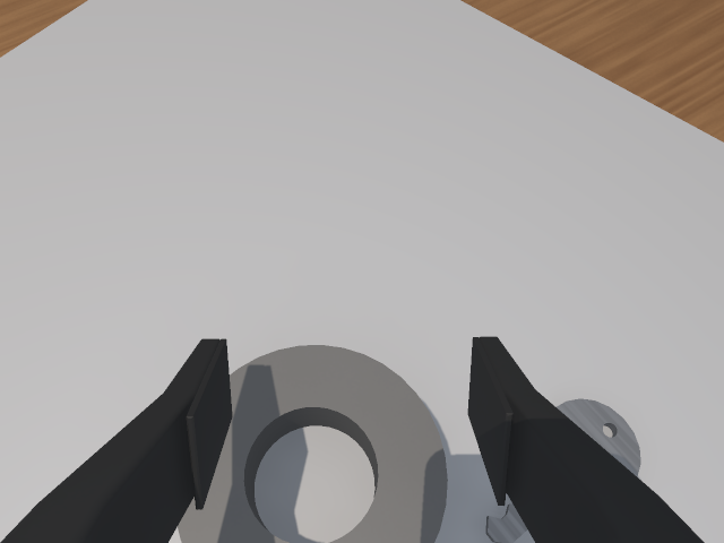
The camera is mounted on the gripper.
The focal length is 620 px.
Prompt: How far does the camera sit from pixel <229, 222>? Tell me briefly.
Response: Looks like 204 millimetres.

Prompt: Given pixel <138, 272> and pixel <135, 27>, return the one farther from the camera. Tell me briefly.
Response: That's pixel <135, 27>.

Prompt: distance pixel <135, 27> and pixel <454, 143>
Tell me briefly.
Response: Best guess: 133 millimetres.

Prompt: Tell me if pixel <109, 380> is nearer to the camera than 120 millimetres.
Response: no

